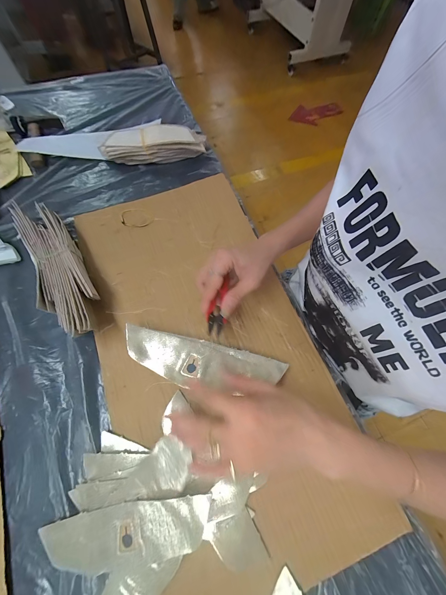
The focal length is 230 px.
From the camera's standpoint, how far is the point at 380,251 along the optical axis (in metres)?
0.192

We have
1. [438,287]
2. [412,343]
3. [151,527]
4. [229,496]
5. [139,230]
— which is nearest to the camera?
[438,287]

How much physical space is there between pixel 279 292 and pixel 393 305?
0.579ft

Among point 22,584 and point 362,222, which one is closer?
point 362,222

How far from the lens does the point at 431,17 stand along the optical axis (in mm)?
161

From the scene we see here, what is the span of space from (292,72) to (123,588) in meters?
2.849

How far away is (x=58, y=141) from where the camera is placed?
1.574 feet

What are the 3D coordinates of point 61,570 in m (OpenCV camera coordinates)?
(-0.166, 0.280, 0.240)

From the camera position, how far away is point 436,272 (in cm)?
16.8

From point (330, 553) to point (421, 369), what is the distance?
22.7cm

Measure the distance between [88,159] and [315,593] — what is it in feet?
2.397

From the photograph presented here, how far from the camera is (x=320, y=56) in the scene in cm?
194.4

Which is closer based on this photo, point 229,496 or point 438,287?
point 438,287

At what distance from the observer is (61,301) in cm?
29.4

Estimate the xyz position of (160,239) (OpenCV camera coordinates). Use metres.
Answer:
(-0.108, -0.100, 0.405)

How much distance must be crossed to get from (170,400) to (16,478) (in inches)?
7.42

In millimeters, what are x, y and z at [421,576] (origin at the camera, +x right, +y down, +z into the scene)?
(211, 296, 248)

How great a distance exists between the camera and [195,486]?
230 mm

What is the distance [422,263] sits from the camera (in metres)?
0.172

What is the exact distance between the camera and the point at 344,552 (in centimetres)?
24.9

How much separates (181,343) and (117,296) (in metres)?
0.133

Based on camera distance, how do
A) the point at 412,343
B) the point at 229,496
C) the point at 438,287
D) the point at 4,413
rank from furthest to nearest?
the point at 4,413 → the point at 229,496 → the point at 412,343 → the point at 438,287

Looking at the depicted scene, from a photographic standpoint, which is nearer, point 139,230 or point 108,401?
point 108,401
